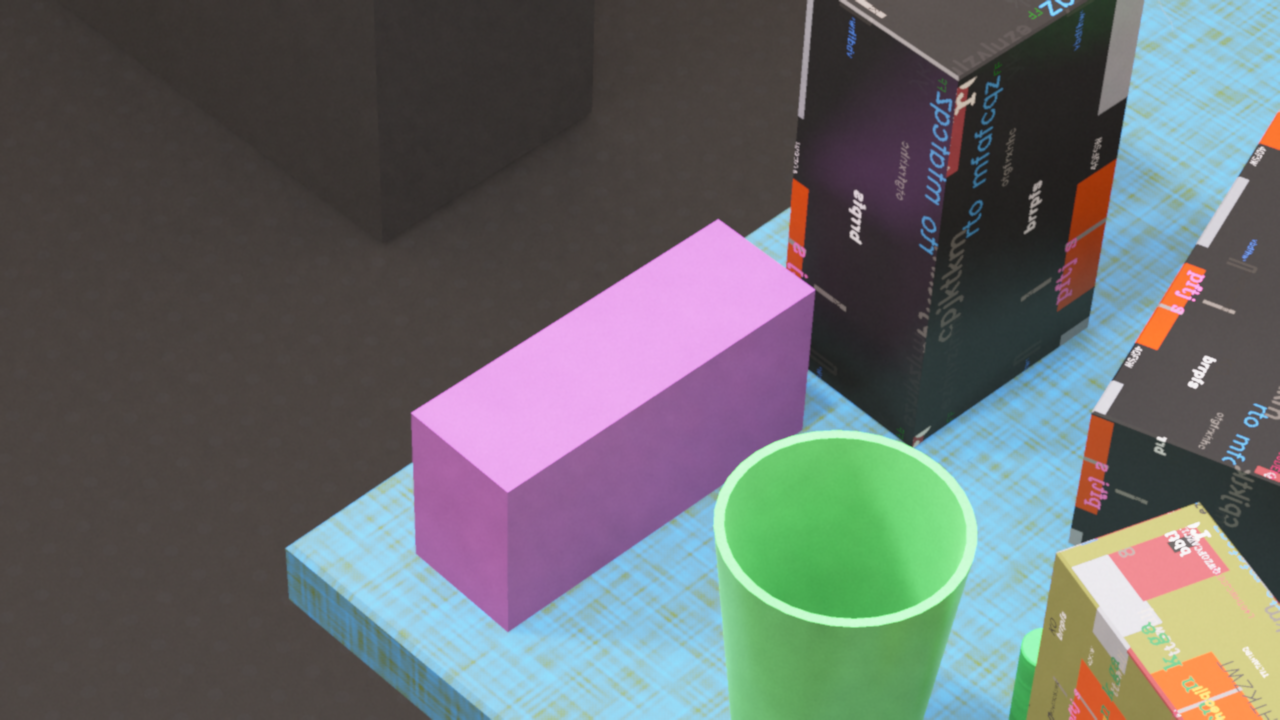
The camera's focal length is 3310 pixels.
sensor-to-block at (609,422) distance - 3.5 feet
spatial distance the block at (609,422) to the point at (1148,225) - 0.9 feet
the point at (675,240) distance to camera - 7.7 feet
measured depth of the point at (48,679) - 6.8 feet
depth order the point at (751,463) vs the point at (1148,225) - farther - the point at (1148,225)
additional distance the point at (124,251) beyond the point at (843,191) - 4.0 feet
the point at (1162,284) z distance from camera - 4.0 feet
